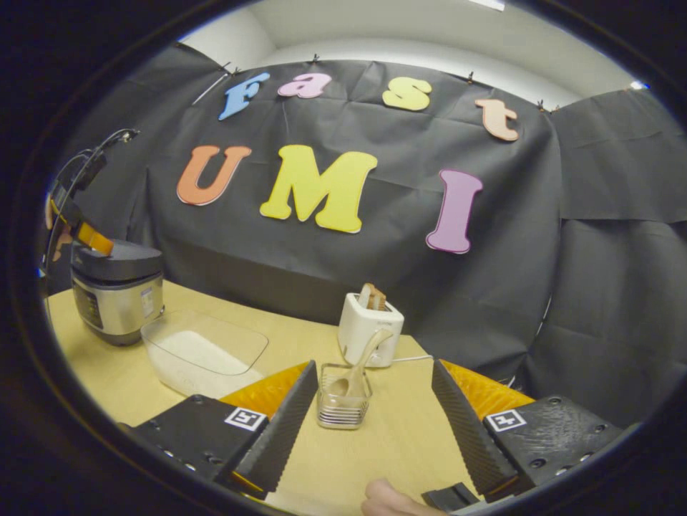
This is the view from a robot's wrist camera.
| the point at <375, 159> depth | 73.2 cm. |
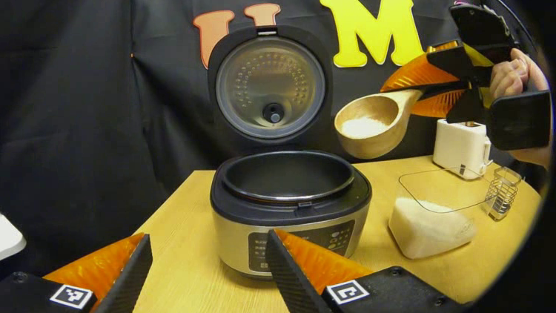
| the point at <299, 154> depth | 42.4 cm. |
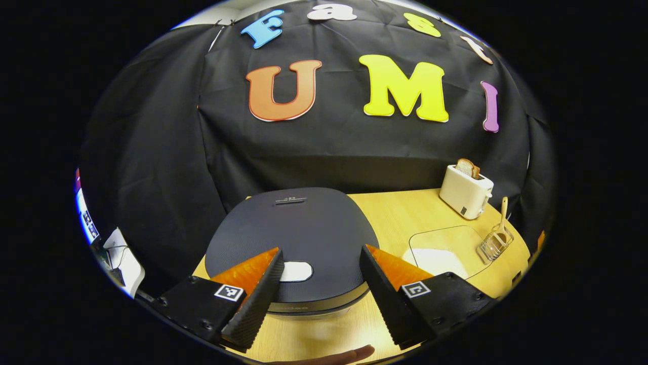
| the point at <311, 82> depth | 47.4 cm. |
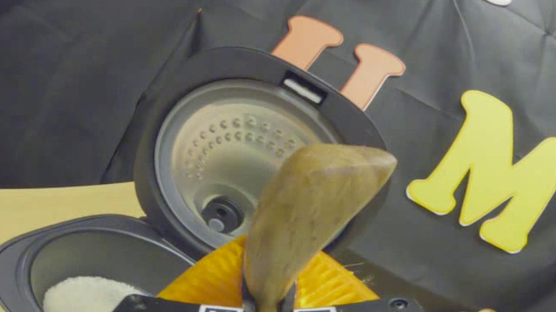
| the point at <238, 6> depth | 62.9 cm. |
